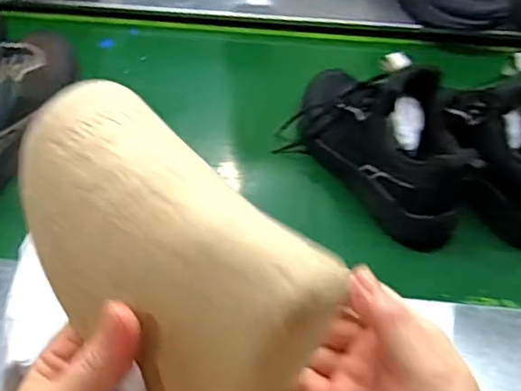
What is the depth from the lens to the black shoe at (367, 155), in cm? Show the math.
Edges: (311, 79), (465, 195)
Real size across the view ≈ 24.7 cm
Size in the image = sqrt((465 - 311)^2 + (195 - 79)^2) = 193 px
Focal length ≈ 560 px
Depth = focal length * real size / size in the image = 560 * 24.7 / 193 = 71.7 cm
